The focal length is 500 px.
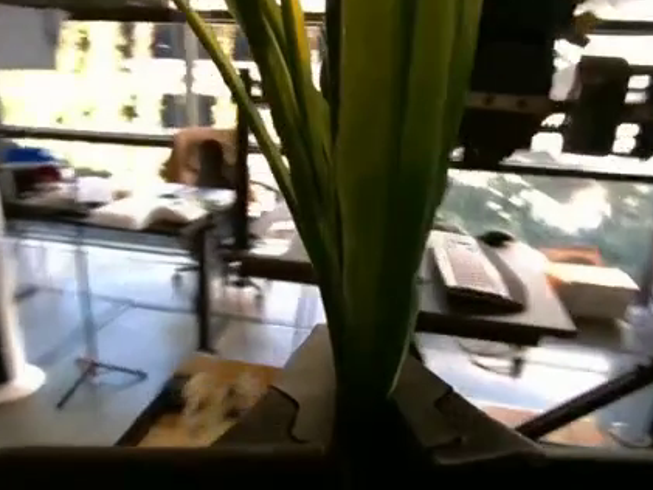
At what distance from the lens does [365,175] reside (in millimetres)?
76

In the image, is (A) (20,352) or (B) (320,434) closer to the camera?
(B) (320,434)

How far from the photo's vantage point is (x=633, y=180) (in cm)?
310.9

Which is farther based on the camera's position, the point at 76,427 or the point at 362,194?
the point at 76,427

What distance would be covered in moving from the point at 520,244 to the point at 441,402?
1.593 m

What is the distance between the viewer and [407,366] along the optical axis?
8.2cm

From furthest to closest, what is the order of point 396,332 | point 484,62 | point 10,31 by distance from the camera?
1. point 10,31
2. point 484,62
3. point 396,332

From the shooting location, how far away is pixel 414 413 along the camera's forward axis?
0.067m

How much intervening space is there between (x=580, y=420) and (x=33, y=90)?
3651 millimetres

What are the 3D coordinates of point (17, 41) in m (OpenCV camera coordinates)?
(-1.891, -1.248, 2.990)

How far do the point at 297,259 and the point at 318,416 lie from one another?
1059 millimetres

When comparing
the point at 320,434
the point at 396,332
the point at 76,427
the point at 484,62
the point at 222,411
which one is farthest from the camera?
the point at 76,427

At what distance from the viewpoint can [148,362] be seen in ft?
8.223

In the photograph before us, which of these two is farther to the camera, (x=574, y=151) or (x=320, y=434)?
(x=574, y=151)

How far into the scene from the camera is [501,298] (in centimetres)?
113.2

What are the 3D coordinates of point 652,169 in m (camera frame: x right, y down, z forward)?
(1.936, -0.446, 3.079)

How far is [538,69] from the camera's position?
30.1 centimetres

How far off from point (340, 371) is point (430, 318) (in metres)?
1.034

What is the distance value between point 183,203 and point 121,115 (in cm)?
140.8

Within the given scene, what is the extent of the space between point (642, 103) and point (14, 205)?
95.42 inches

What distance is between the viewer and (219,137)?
3187mm

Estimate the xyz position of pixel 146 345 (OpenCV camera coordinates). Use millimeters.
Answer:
(-979, 544, 2663)

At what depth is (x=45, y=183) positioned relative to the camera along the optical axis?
2.482 metres
